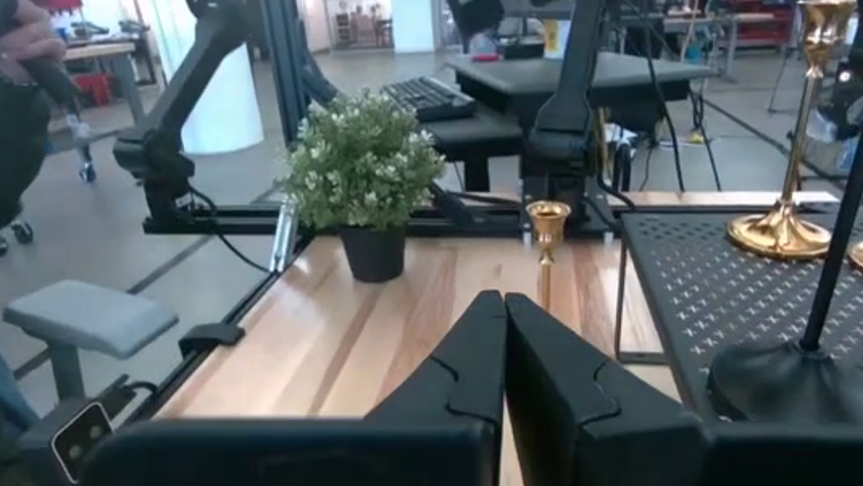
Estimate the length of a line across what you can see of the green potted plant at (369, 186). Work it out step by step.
Actual span ≈ 14.5 cm
Edges: (290, 155), (417, 206)
Apparent span = sqrt((417 - 290)^2 + (206 - 155)^2) = 137 px
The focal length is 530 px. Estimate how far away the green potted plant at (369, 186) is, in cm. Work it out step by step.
Distance = focal length * actual span / apparent span = 530 * 14.5 / 137 = 56.1 cm
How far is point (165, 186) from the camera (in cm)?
79.6
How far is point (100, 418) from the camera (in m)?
0.392
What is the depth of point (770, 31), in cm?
509.5
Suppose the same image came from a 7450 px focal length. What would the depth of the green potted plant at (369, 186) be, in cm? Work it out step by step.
Distance = focal length * actual span / apparent span = 7450 * 14.5 / 137 = 788.5 cm
